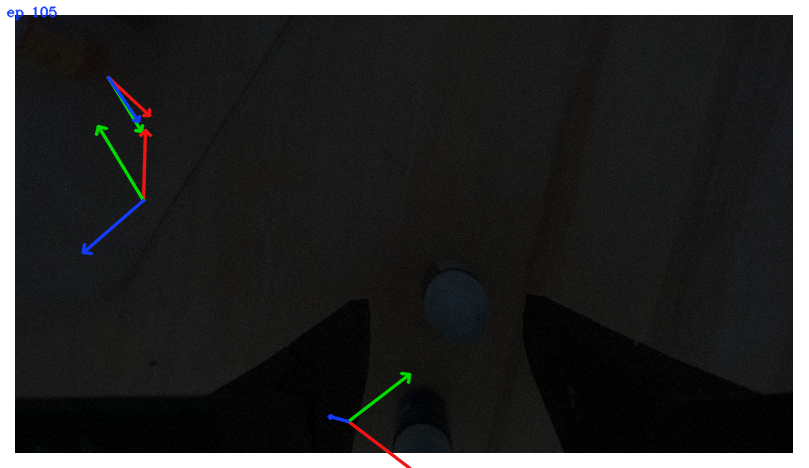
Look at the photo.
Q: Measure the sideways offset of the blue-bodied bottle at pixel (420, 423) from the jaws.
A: left: 0.006 meters
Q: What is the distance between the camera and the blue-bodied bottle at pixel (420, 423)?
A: 0.118 meters
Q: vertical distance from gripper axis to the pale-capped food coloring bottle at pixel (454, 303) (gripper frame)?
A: up: 0.005 meters
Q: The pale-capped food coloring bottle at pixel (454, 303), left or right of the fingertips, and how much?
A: right: 0.002 meters
